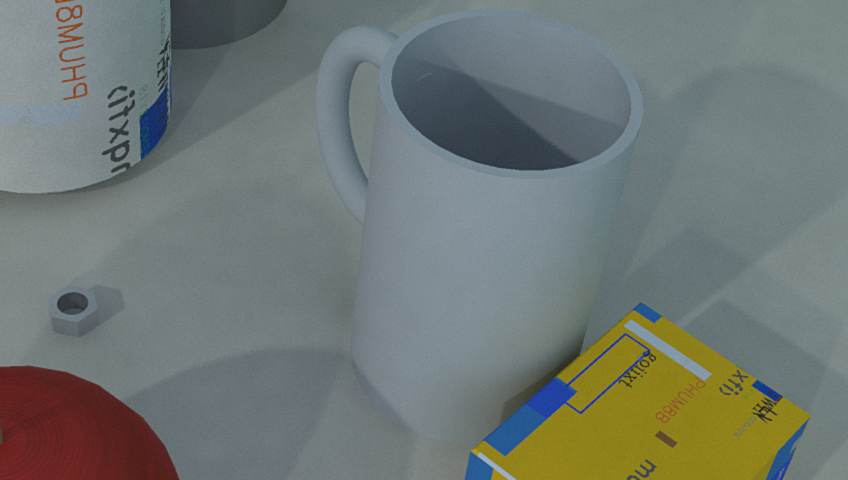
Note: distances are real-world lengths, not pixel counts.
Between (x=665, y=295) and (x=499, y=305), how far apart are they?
10.4 centimetres

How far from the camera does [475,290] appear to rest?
0.384m

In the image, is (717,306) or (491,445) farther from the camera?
(717,306)

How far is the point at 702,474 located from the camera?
0.387 metres

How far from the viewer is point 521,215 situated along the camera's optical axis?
36.6cm

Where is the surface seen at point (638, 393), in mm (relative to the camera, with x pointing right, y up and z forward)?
(56, -40, 404)

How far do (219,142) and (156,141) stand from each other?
2.3cm

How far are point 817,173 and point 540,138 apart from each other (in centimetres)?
14.1

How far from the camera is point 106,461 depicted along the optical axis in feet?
1.075

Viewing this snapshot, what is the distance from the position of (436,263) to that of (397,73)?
49 mm

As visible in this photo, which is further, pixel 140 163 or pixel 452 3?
pixel 452 3

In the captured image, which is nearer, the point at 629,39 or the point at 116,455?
the point at 116,455

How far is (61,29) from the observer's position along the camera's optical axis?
16.97 inches

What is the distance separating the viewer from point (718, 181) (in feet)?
1.695

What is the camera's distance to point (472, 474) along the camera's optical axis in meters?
0.390

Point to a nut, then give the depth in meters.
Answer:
[72, 301], 0.445 meters

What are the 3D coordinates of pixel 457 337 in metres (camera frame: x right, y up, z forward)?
(0.009, -0.025, 0.397)

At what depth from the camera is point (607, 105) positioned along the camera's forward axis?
1.312ft
